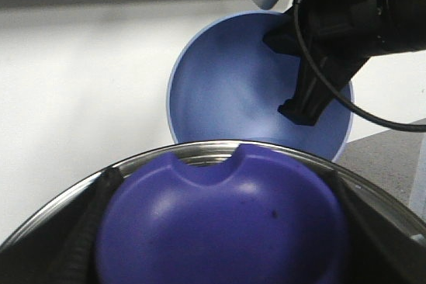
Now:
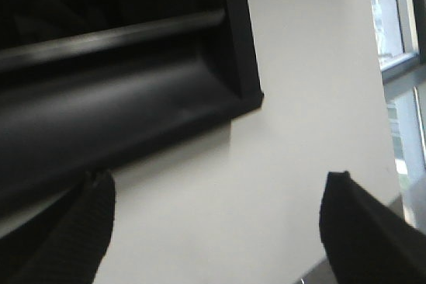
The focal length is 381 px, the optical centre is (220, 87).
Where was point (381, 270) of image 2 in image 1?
on the gripper
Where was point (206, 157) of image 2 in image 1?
hidden
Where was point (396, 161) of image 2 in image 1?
out of view
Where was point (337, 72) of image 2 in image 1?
out of view
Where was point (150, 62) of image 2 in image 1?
out of view
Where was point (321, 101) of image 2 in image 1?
hidden
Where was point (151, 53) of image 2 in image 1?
out of view
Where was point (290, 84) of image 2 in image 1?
out of view
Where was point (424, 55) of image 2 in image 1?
out of view
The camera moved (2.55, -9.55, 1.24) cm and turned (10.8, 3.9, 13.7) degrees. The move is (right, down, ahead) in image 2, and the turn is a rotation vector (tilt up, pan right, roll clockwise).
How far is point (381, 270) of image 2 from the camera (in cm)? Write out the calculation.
In image 1: it moves with the camera, so can't triangulate
Depth: about 7.8 cm
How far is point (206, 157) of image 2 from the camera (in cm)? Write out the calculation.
In image 1: hidden, so can't triangulate
Depth: about 52.6 cm
